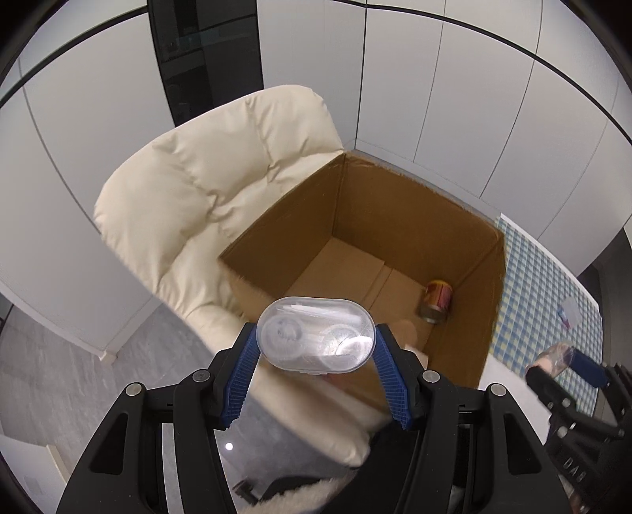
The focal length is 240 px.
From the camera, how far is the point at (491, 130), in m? 0.834 metres
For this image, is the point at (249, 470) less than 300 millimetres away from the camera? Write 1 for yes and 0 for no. 0
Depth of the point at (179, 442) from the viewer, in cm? 4.2 centimetres
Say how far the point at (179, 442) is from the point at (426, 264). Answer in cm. 46.2 centimetres
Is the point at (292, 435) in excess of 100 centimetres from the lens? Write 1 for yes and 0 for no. 0
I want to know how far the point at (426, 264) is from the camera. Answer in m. 0.430 metres
